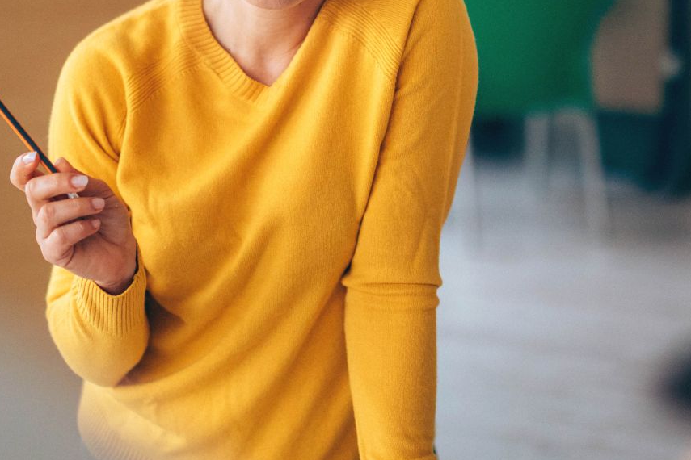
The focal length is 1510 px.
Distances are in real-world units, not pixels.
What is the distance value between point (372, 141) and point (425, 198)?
7 cm

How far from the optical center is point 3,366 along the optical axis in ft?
1.96

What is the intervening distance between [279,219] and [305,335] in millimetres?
112

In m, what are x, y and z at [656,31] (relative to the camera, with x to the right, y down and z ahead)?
(1.07, -0.69, 5.25)

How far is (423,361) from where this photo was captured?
52.9 inches

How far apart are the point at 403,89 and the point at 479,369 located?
8.67 feet

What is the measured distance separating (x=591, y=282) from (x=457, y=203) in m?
0.78

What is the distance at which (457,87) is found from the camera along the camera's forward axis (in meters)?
1.37

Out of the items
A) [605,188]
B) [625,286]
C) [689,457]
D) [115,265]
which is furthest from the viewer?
[605,188]

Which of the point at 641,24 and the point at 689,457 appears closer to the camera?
the point at 689,457

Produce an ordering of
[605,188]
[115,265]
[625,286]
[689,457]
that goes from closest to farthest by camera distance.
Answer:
[689,457] < [115,265] < [625,286] < [605,188]

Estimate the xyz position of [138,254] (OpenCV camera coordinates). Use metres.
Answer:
(-0.19, 0.02, 1.37)

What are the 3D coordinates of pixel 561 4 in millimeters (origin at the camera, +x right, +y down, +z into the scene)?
(670, -702, 4714)

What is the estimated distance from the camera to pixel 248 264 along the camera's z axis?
4.49 ft

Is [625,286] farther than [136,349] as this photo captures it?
Yes

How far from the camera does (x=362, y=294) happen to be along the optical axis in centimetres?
135

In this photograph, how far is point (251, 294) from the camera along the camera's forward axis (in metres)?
1.38

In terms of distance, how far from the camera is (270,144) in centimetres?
136

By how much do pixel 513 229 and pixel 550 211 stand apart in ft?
0.84

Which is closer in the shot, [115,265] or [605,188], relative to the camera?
[115,265]

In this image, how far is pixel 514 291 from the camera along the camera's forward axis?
449 cm

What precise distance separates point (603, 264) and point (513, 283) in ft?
1.14

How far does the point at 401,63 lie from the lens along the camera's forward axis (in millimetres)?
1344
